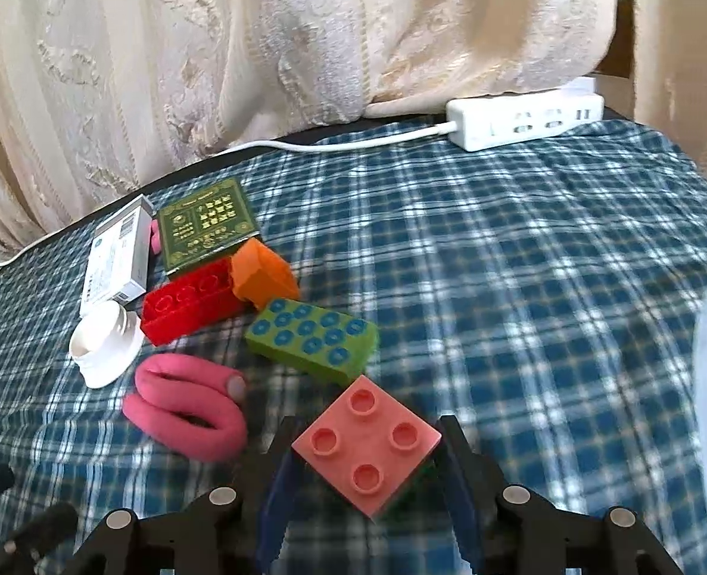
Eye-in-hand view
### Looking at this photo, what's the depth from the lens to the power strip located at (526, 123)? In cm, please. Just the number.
29.7

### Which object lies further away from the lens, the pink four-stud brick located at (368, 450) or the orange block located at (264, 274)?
orange block

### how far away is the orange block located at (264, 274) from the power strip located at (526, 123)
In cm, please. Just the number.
28.1

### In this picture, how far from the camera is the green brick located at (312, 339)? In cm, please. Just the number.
16.6

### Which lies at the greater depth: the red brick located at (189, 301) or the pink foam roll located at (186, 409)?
red brick

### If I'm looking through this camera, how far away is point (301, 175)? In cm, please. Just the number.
33.0

